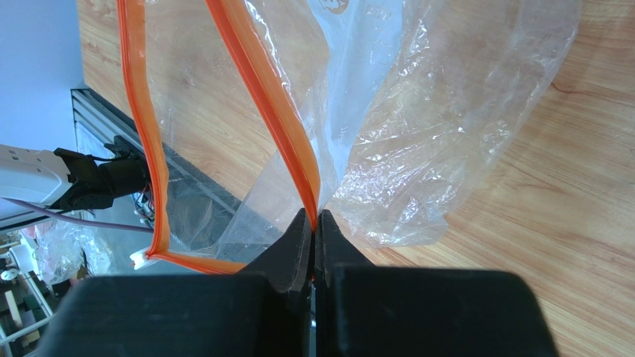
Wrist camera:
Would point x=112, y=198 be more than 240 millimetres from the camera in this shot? Yep
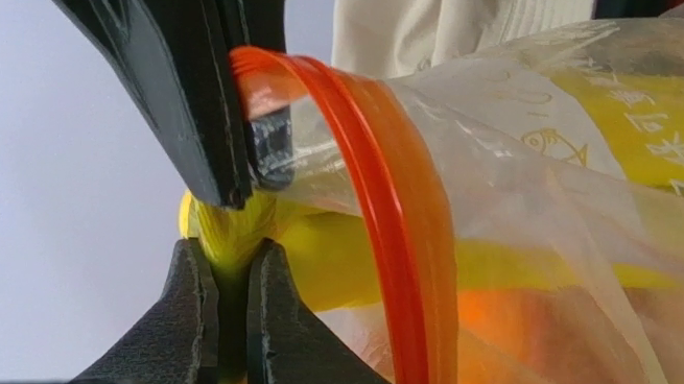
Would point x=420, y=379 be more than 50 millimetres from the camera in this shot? Yep
